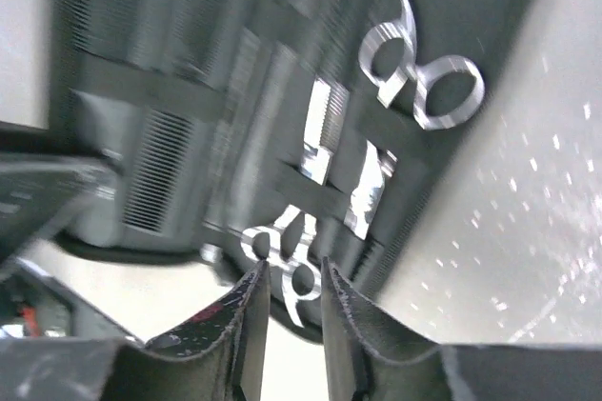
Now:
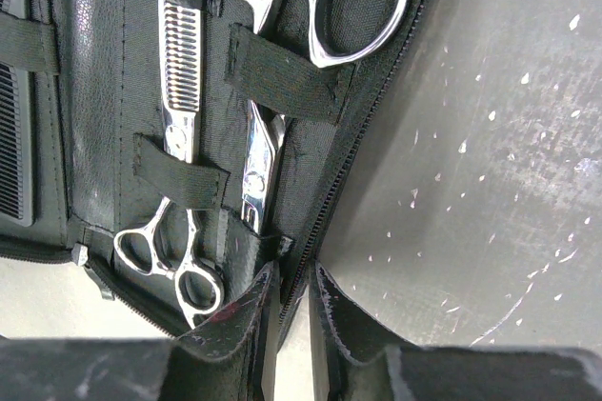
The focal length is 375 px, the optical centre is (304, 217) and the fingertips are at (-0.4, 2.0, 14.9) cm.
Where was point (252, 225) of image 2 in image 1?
[356, 232]
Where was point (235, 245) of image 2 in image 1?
[338, 246]
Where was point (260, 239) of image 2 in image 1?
[362, 242]
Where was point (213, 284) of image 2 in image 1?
[315, 276]
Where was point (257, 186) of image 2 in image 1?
[366, 201]
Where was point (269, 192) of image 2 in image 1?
[374, 208]
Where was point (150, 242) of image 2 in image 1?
[273, 240]
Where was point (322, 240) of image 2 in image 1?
[407, 246]
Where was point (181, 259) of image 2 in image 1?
[290, 256]
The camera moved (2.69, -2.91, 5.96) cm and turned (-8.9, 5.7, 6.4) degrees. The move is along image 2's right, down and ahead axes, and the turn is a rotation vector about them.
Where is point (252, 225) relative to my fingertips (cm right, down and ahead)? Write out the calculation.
Match in image 1: (356, 232)
Lens distortion: small
Corrected for the turn = (356, 232) rotated by (8.9, -5.7, -6.4) degrees = (317, 170)
Disparity in x = 317 - 252 = 65 px
Pixels from centre = 317 - 304 = 13 px
Depth = (focal length * move right - pixels from centre * move ahead) / disparity = (375 * 2.69 - 13 * 5.96) / 65 = (1008.75 - 77.48) / 65 = 931.27 / 65 = 14.3 cm
Right of the camera = (x - centre x) * depth / focal length = (252 - 304) * 14.3 / 375 = -2.0 cm
Down from the camera = (y - centre y) * depth / focal length = (225 - 217) * 14.3 / 375 = 0.3 cm
Offset = (right, down, depth) - fingertips = (-2.0, 0.3, 14.3) - (-0.4, 2.0, 14.9) = (-1.6, -1.7, -0.6) cm
Between the fingers? maybe
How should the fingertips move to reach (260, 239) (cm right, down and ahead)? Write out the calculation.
Match in image 1: (362, 242)
Lens distortion: small
Corrected for the turn = (362, 242) rotated by (8.9, -5.7, -6.4) degrees = (324, 179)
Disparity in x = 324 - 260 = 64 px
Pixels from centre = 324 - 304 = 20 px
Depth = (focal length * move right - pixels from centre * move ahead) / disparity = (375 * 2.69 - 20 * 5.96) / 64 = (1008.75 - 119.2) / 64 = 889.55 / 64 = 13.9 cm
Right of the camera = (x - centre x) * depth / focal length = (260 - 304) * 13.9 / 375 = -1.6 cm
Down from the camera = (y - centre y) * depth / focal length = (239 - 217) * 13.9 / 375 = 0.8 cm
Offset = (right, down, depth) - fingertips = (-1.6, 0.8, 13.9) - (-0.4, 2.0, 14.9) = (-1.2, -1.2, -1.0) cm
Between the fingers? maybe
